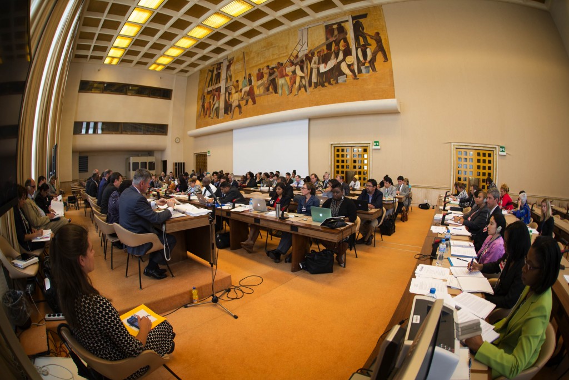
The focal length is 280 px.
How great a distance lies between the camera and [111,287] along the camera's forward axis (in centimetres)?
361

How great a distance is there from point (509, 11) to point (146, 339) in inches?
517

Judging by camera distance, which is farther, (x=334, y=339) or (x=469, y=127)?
(x=469, y=127)

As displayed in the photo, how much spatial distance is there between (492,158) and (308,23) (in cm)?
925

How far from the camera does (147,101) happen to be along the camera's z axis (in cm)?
1867

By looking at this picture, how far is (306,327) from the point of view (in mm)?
3057

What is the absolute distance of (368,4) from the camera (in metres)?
10.6

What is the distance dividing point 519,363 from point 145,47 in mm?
18026

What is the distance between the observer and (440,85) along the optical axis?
1018 centimetres

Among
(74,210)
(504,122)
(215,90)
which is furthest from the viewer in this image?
(215,90)

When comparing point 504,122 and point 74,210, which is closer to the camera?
point 504,122

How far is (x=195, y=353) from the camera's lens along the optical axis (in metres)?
2.66

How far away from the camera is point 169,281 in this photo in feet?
12.4

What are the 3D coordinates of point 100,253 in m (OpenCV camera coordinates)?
(-3.49, 1.20, 5.24)

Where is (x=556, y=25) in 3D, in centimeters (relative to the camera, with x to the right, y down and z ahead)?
(864, -523, 877)

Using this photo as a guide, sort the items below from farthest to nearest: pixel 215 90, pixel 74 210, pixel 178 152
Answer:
pixel 178 152, pixel 215 90, pixel 74 210

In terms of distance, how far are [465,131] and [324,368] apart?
10.4 m

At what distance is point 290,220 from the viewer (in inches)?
186

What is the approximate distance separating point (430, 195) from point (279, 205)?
8.14 meters

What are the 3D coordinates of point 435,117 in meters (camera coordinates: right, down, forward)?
(5.66, -2.73, 10.35)

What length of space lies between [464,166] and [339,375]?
10.2m

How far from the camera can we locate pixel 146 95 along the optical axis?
1867 cm

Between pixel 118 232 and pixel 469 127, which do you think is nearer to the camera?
pixel 118 232
